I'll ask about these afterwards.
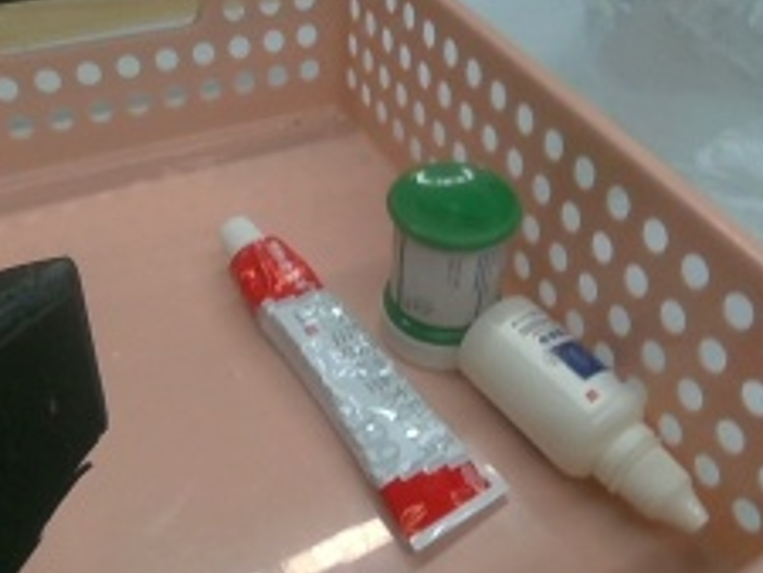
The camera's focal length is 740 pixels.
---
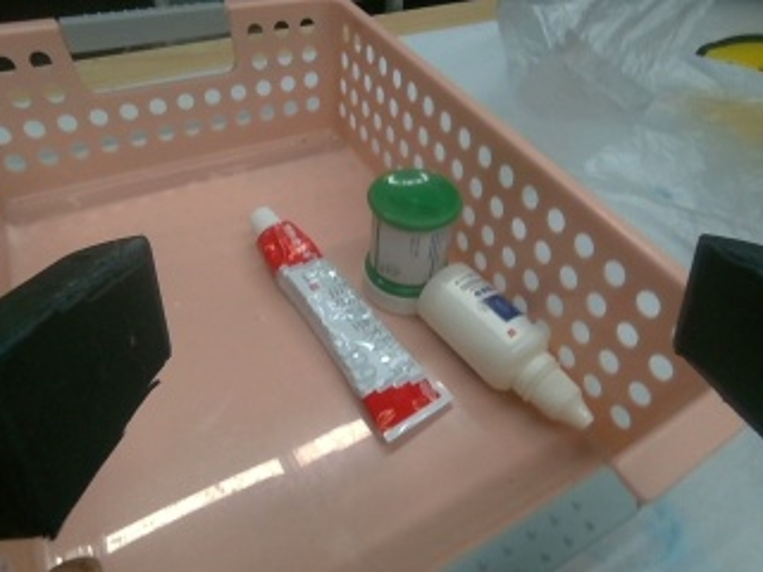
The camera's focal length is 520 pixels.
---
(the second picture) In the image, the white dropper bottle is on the right.
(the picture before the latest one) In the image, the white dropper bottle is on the right.
